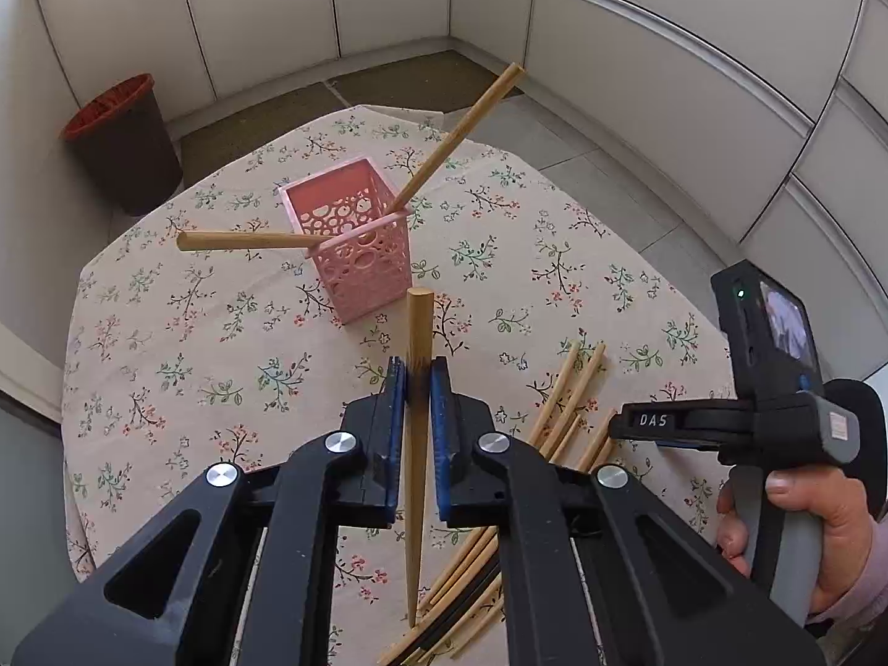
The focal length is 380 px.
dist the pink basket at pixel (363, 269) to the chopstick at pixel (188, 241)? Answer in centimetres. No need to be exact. Approximately 15 centimetres.
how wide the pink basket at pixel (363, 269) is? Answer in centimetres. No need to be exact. I'd estimate 7 centimetres.
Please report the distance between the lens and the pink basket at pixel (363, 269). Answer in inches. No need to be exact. About 11 inches.
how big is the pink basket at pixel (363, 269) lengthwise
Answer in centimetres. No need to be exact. It's about 12 centimetres long.
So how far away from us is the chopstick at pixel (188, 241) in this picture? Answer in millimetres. Estimated at 139 millimetres.
